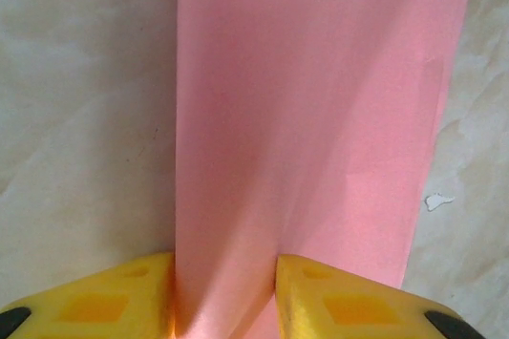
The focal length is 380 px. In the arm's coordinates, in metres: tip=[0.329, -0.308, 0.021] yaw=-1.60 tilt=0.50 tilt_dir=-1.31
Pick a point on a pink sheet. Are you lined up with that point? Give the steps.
Pink sheet: at (321, 10)
Going straight down, the gripper lands at: (226, 272)
Gap right in the picture ≈ 0.024 m
Gap up in the picture ≈ 0.062 m
Picture right, in the arm's axes = (cos(yaw), sin(yaw)) = (cos(-1.60), sin(-1.60)) = (-0.029, -1.000)
Picture up, in the arm's axes = (-sin(yaw), cos(yaw)) = (1.000, -0.029)
Move = gap right * picture right + gap up * picture up = 0.024 * (-0.029, -1.000) + 0.062 * (1.000, -0.029) = (0.061, -0.026) m
Goal = tip + move = (0.329, -0.308) + (0.061, -0.026) = (0.390, -0.334) m
Distance to move = sqrt(0.061^2 + (-0.026)^2) = 0.066 m
Lined up (within 0.02 m)? 0.066 >= 0.02, so no
